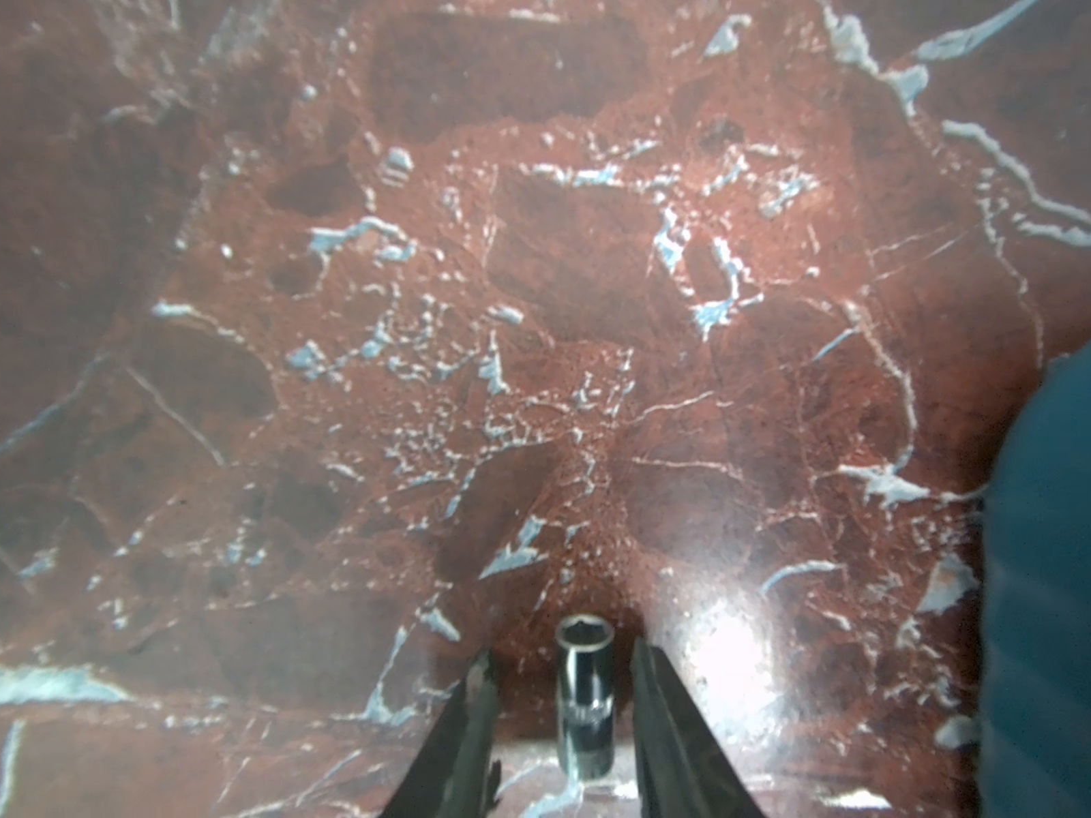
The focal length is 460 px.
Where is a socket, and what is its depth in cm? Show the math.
Pixel: (583, 694)
Edges: (556, 699), (614, 699)
Apparent span = 614 − 556 = 58 px
Actual span ≈ 1.1 cm
Distance = focal length × actual span ÷ apparent span = 460 × 1.1 ÷ 58 = 8.7 cm
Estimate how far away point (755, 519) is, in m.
0.10
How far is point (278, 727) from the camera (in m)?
0.10
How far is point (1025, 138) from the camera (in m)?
0.09
